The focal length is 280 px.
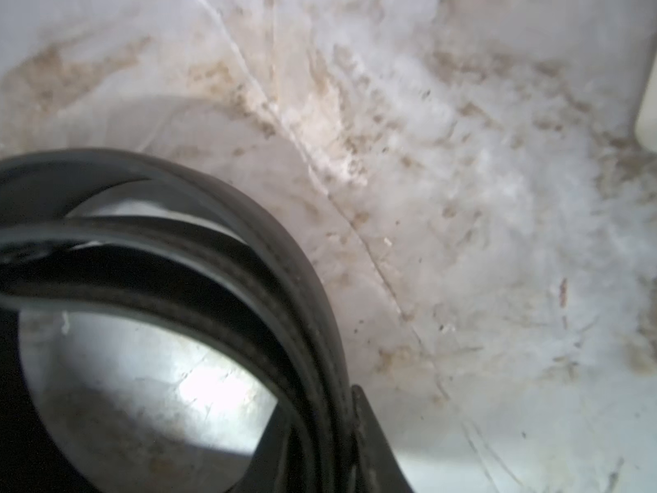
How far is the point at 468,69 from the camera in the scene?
92mm

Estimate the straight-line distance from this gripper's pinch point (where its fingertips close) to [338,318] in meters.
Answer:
0.03

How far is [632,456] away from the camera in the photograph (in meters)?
0.10

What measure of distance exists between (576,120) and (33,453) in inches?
8.73

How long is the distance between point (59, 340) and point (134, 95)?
8.8 cm

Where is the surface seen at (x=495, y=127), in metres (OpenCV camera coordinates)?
(0.056, -0.037, 0.093)

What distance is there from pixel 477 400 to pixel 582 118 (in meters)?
0.10

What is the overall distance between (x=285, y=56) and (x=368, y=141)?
0.04m

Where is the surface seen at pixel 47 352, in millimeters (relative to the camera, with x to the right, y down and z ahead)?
(-105, 37, 101)

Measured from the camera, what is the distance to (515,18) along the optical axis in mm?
91

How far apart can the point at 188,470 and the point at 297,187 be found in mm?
107

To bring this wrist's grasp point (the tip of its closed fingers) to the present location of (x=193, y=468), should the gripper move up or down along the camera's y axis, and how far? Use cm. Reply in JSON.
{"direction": "down", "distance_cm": 2.8}

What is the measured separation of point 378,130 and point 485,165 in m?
0.04

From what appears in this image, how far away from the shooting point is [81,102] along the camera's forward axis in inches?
3.72

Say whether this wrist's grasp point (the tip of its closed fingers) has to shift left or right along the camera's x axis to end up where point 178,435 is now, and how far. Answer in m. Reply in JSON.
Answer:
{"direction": "left", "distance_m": 0.055}

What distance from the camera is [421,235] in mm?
96

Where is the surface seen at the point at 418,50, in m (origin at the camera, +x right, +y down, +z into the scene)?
(0.030, -0.060, 0.092)

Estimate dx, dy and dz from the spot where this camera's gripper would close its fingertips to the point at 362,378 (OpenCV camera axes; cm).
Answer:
(1.3, -0.6, 0.5)

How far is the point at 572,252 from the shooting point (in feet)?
0.32

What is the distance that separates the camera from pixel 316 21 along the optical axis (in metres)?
0.09

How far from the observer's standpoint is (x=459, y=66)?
0.302 feet

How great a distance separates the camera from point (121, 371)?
101mm
